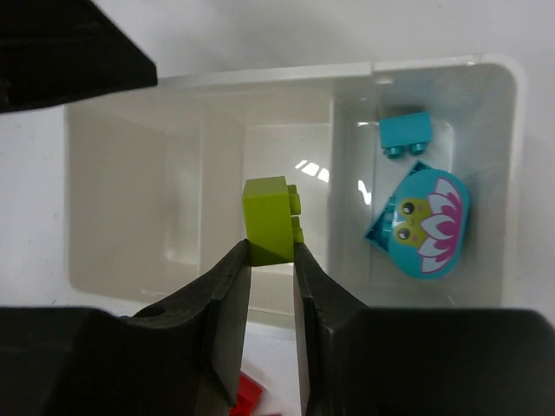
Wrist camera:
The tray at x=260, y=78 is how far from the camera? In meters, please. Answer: 0.182 meters
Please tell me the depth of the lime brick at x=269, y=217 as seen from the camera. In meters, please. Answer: 0.140 meters
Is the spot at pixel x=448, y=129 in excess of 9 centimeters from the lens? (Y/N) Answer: Y
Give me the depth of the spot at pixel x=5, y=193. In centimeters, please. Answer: 37.7 centimeters
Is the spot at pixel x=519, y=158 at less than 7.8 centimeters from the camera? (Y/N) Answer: N
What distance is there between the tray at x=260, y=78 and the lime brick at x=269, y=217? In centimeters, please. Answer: 8.4 centimeters
